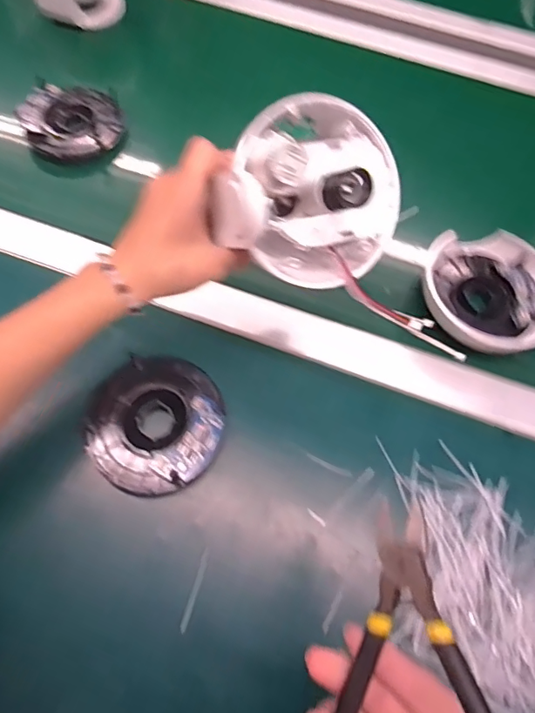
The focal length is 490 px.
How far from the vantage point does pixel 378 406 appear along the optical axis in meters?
0.428

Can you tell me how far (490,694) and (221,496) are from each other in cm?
21.6

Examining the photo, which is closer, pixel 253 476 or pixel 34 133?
pixel 253 476

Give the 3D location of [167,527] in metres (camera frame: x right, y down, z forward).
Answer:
(-0.073, 0.122, 0.369)

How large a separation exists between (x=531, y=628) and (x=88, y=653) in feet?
0.970

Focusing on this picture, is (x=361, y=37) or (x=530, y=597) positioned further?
(x=361, y=37)

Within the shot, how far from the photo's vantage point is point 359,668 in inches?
9.29

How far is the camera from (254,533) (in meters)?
0.372

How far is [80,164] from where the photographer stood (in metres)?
0.492

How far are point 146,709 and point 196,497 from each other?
126 millimetres

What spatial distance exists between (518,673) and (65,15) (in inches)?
30.29

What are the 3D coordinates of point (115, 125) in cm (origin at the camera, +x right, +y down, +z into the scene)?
(-16.2, -24.6, 49.8)

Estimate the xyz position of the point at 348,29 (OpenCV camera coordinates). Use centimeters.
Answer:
(11.8, -48.4, 68.6)

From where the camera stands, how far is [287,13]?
26.35 inches

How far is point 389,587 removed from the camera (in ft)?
0.768

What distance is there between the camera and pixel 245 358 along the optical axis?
0.447 metres

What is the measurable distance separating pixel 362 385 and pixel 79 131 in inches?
15.12

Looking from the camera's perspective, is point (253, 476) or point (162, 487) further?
point (253, 476)

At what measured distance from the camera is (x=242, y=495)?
1.251ft

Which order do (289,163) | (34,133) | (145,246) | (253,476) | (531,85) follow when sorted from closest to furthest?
(289,163) → (145,246) → (253,476) → (34,133) → (531,85)

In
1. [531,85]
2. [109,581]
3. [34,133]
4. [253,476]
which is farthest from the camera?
[531,85]

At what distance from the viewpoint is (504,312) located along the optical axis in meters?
0.446

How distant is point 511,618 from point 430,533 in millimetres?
73
